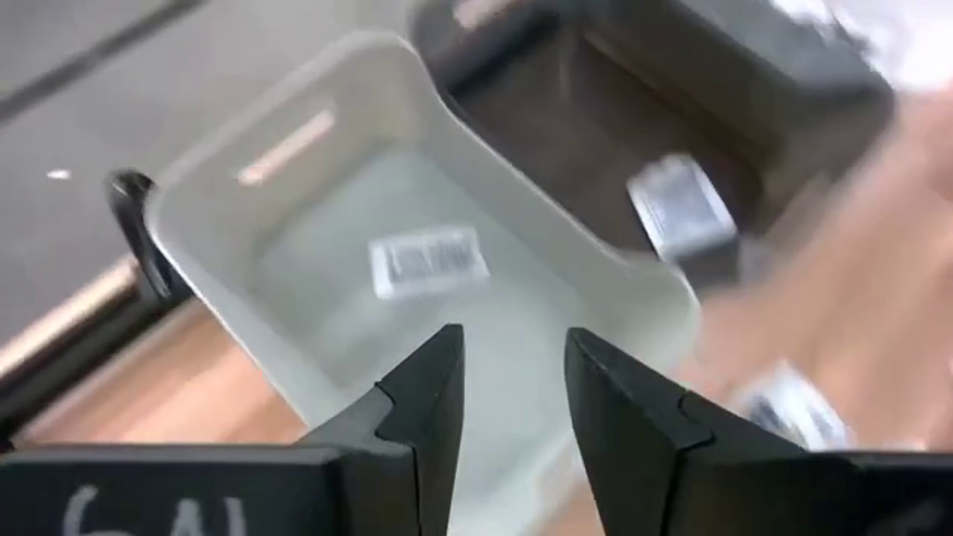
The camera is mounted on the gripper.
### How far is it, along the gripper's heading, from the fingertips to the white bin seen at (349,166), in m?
0.180

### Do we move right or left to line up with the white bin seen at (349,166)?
left

